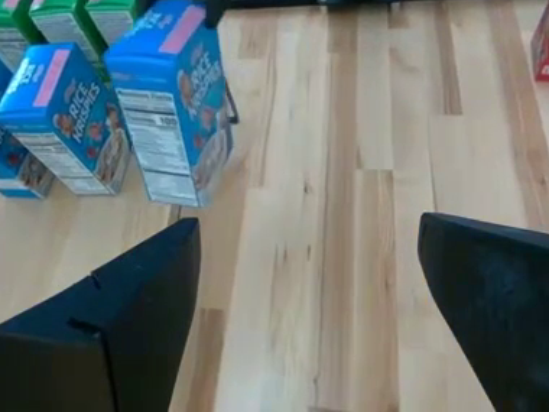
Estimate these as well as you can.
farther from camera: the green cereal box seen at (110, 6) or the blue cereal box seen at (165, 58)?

the green cereal box

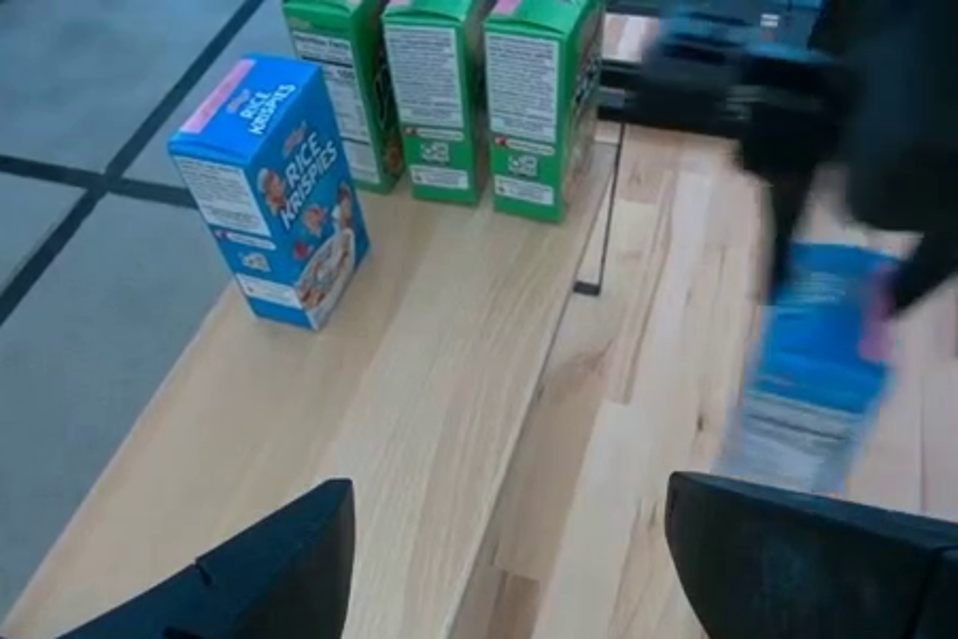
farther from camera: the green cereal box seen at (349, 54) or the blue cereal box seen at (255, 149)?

the green cereal box

